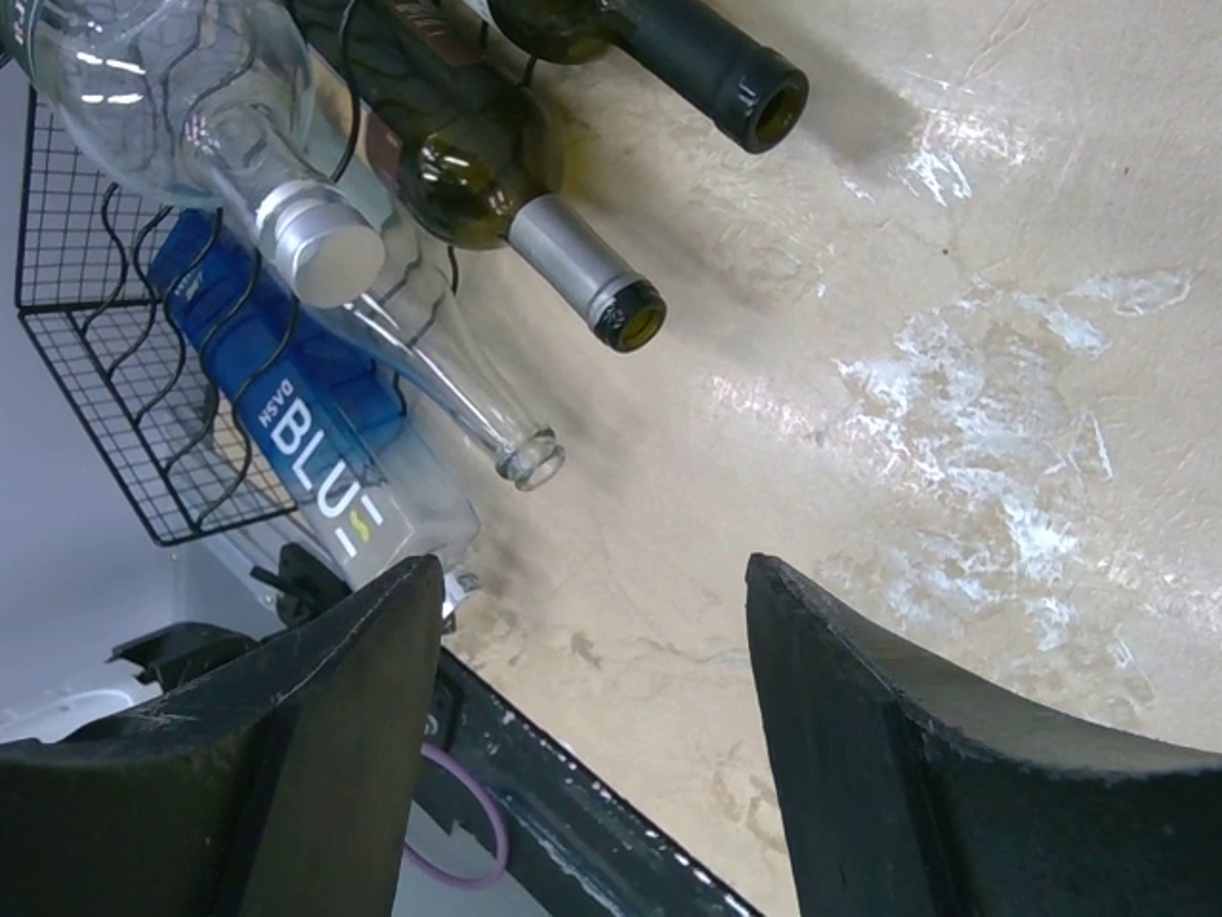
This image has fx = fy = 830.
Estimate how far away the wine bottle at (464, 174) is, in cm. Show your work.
Actual span ≈ 7.0 cm
Opposite edges: (416, 216), (542, 108)
Apparent span = sqrt((542 - 416)^2 + (216 - 108)^2) = 166 px
Depth = focal length * actual span / apparent span = 830 * 7.0 / 166 = 35.0 cm
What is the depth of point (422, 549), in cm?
42.8
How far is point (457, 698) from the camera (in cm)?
52.8
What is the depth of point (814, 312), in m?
0.33
